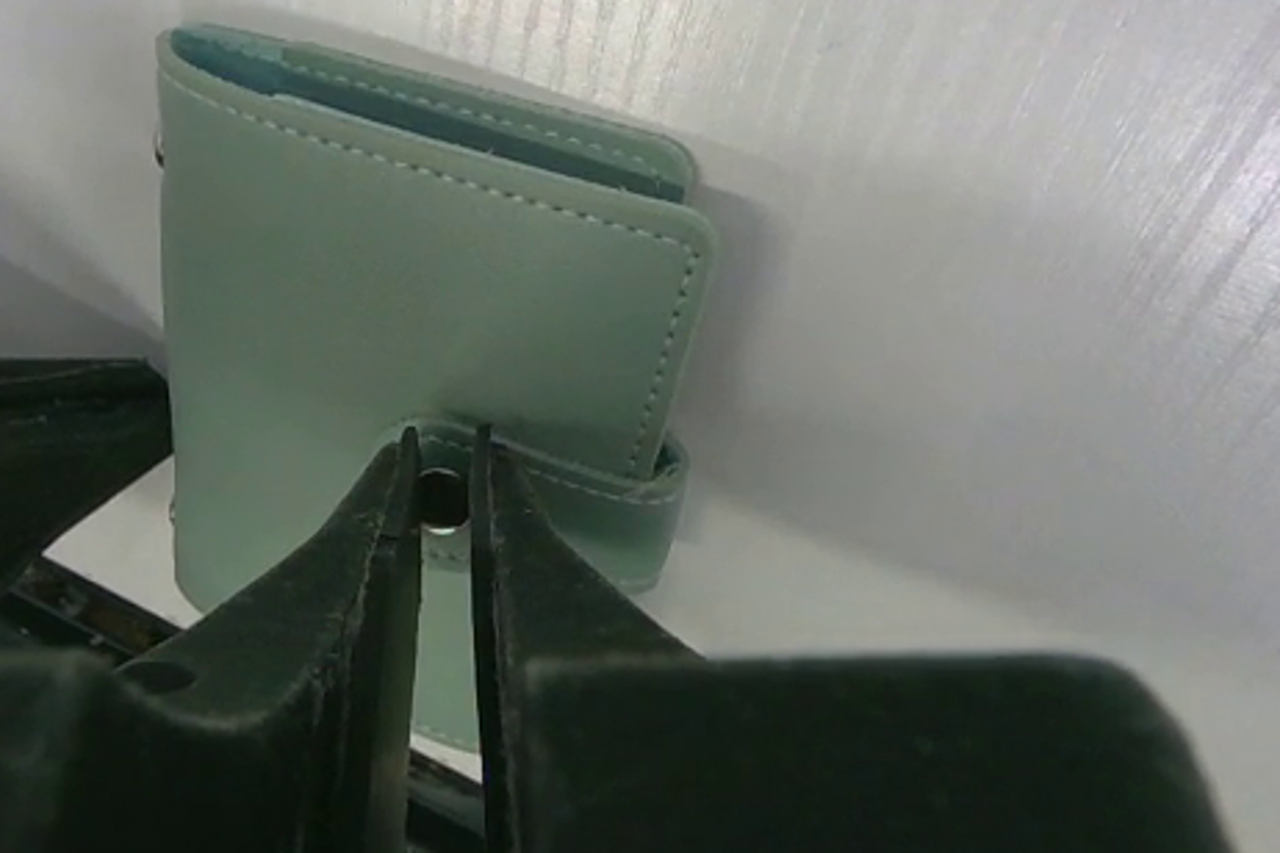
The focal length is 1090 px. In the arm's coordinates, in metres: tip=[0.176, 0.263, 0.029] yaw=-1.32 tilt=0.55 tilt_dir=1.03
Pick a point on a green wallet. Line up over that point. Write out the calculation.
Green wallet: at (403, 247)
Where the gripper would land: (448, 465)
Gap right in the picture ≈ -0.006 m
Gap up in the picture ≈ 0.030 m
Picture right, in the arm's axes = (cos(yaw), sin(yaw)) = (cos(-1.32), sin(-1.32)) = (0.248, -0.969)
Picture up, in the arm's axes = (-sin(yaw), cos(yaw)) = (0.969, 0.248)
Move = gap right × picture right + gap up × picture up = -0.006 × (0.248, -0.969) + 0.030 × (0.969, 0.248) = (0.028, 0.013) m
Target = tip + move = (0.176, 0.263) + (0.028, 0.013) = (0.204, 0.276) m
Distance to move = √(0.028² + 0.013²) = 0.031 m
Lined up before moving (within 0.02 m)? 0.031 ≥ 0.02, so no
